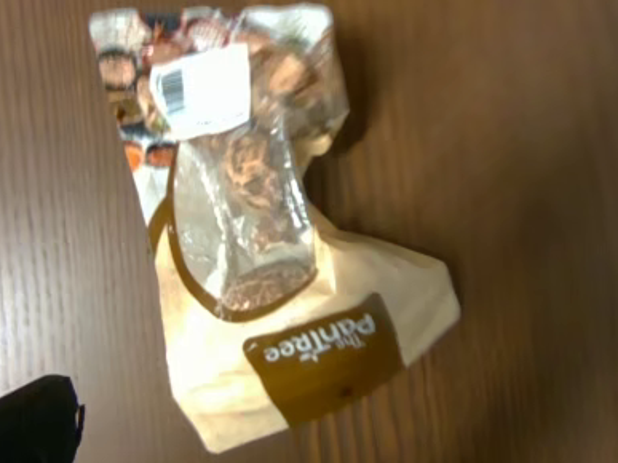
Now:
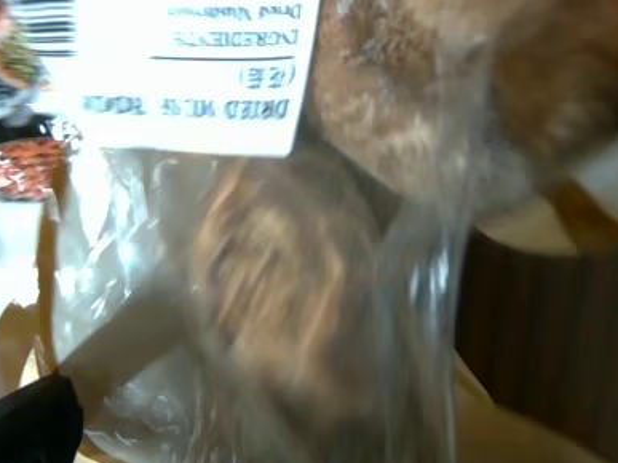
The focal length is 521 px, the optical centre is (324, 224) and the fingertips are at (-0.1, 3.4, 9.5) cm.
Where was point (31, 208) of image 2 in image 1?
[165, 170]
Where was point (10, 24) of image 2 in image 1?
[155, 115]
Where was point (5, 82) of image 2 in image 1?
[154, 132]
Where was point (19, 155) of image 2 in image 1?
[160, 154]
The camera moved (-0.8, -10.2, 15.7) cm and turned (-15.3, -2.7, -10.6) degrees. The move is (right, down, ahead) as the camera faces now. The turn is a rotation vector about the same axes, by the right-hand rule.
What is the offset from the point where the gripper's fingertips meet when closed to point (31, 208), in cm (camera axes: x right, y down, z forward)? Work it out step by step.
Match in image 1: (165, 170)
Lens distortion: small
With the camera's turn undone = (165, 170) rotated by (15.3, 2.7, 10.6) degrees = (208, -5)
Disparity in y = -5 - 208 = -213 px
Pixels from centre = -5 - 224 = -229 px
Depth = (focal length * move down - pixels from centre * move ahead) / disparity = (521 * (-10.2) - (-229) * 15.7) / (-213) = (-5314.2 - (-3595.3)) / (-213) = -1718.9 / (-213) = 8.1 cm
Right of the camera = (x - centre x) * depth / focal length = (31 - 324) * 8.1 / 521 = -4.6 cm
Down from the camera = (y - centre y) * depth / focal length = (208 - 224) * 8.1 / 521 = -0.2 cm
Offset = (right, down, depth) - fingertips = (-4.6, -0.2, 8.1) - (-0.1, 3.4, 9.5) = (-4.5, -3.6, -1.4) cm
Is that point where the fingertips would close? no
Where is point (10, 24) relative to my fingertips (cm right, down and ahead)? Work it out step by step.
Match in image 1: (155, 115)
Lens distortion: small
With the camera's turn undone = (155, 115) rotated by (15.3, 2.7, 10.6) degrees = (204, -71)
Disparity in x = 204 - 10 = 194 px
Pixels from centre = 204 - 324 = -120 px
Depth = (focal length * move right - pixels from centre * move ahead) / disparity = (521 * (-0.8) - (-120) * 15.7) / 194 = (-416.8 - (-1884)) / 194 = 1467.2 / 194 = 7.6 cm
Right of the camera = (x - centre x) * depth / focal length = (10 - 324) * 7.6 / 521 = -4.6 cm
Down from the camera = (y - centre y) * depth / focal length = (24 - 224) * 7.6 / 521 = -2.9 cm
Offset = (right, down, depth) - fingertips = (-4.6, -2.9, 7.6) - (-0.1, 3.4, 9.5) = (-4.5, -6.3, -1.9) cm
Is that point where the fingertips would close? no
